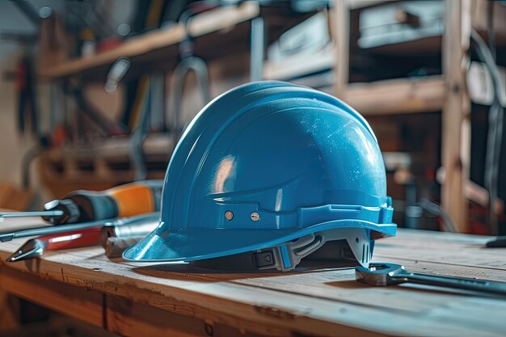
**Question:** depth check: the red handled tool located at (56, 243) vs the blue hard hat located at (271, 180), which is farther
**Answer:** red handled tool

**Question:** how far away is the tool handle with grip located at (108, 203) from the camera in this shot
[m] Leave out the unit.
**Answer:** 1.138

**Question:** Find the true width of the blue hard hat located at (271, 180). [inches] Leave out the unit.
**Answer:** 7.0

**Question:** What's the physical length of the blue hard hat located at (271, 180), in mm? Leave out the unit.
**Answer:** 258

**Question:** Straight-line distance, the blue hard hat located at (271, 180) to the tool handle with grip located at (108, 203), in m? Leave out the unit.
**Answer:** 0.351

